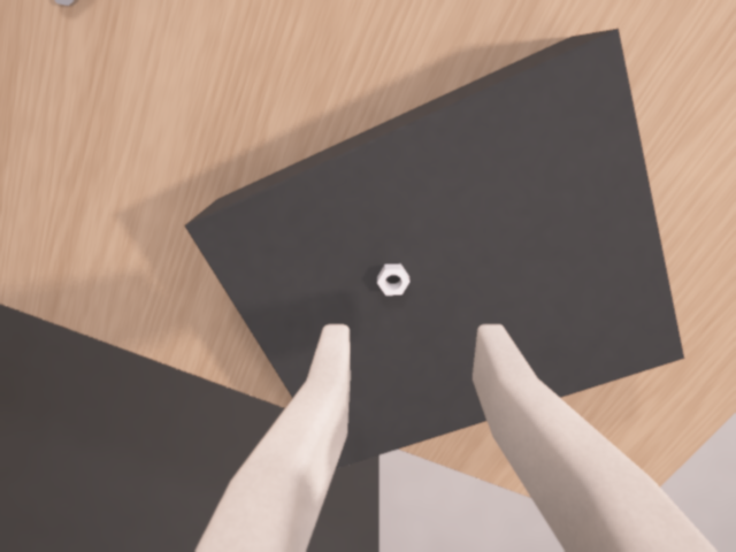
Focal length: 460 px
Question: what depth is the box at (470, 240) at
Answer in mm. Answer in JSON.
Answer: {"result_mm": 161}

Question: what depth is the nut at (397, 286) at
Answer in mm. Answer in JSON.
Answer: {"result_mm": 165}

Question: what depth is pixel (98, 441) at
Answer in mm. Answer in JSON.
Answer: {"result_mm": 567}

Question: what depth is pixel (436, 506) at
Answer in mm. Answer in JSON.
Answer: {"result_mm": 1185}

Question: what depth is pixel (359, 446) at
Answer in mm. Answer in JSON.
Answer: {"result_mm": 200}

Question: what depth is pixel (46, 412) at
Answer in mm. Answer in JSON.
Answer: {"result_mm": 570}

